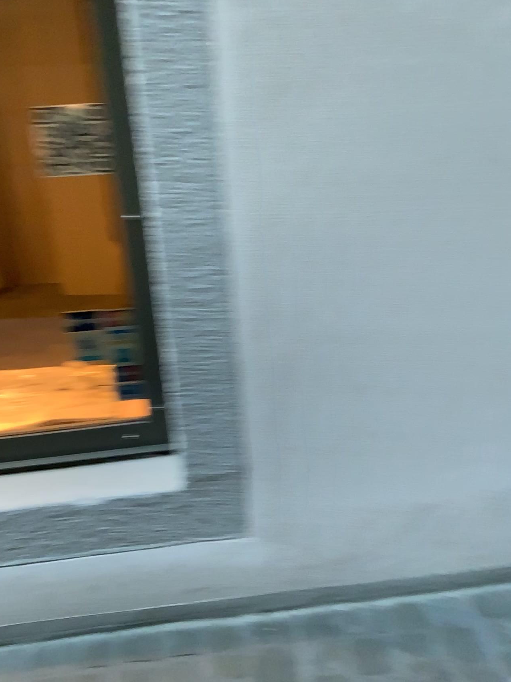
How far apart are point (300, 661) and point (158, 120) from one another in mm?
1229

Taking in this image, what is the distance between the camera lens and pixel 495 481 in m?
1.61

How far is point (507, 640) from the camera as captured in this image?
1517 millimetres

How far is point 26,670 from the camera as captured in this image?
1.51 metres

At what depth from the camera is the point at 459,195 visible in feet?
4.46

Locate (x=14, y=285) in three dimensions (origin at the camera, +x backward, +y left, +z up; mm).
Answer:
(-4350, 1636, 376)

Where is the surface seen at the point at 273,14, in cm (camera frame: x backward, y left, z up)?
(-121, -3, 62)

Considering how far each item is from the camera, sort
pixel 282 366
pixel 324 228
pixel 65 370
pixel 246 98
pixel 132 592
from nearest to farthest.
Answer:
pixel 246 98 < pixel 324 228 < pixel 282 366 < pixel 132 592 < pixel 65 370

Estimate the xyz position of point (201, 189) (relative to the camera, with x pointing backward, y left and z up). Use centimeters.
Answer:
(-130, 11, 31)

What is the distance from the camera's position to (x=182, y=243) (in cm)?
133

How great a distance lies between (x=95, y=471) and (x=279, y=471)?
442mm

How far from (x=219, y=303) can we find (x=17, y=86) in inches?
129

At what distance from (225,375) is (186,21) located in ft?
2.39

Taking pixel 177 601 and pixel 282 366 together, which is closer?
pixel 282 366

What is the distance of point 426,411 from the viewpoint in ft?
4.97

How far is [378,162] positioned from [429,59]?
22cm

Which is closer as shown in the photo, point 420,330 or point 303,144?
point 303,144

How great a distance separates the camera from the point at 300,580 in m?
1.62

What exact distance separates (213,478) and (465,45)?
3.54 feet

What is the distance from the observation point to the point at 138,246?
1492 mm

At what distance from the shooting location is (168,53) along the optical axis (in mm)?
1215

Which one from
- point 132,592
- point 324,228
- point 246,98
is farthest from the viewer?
point 132,592

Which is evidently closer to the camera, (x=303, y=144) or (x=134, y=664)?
(x=303, y=144)
